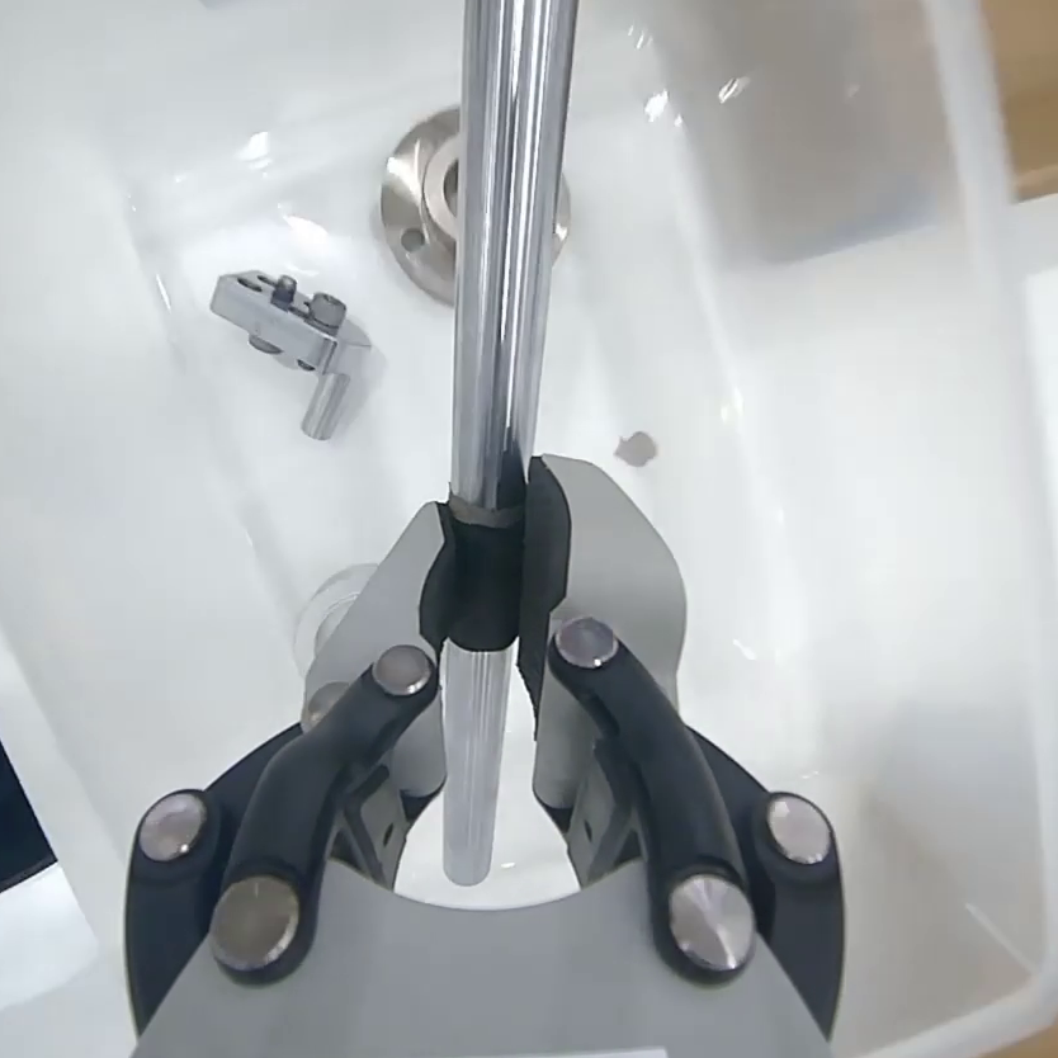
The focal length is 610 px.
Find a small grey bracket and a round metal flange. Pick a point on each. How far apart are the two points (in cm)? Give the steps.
Small grey bracket: pixel (291, 327), depth ≈ 17.0 cm
Round metal flange: pixel (414, 204), depth ≈ 18.4 cm
Offset in the image plane ≈ 5.2 cm
Depth offset = 18.4 - 17.0 = 1.4 cm
Total distance = sqrt(offset in the image plane^2 + depth offset^2) = sqrt(5.2^2 + 1.4^2) = 5.4 cm
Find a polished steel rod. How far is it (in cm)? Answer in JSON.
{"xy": [514, 189], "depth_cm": 9.5}
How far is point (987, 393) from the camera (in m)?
0.209
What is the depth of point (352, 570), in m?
0.202
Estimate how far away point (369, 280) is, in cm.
19.0
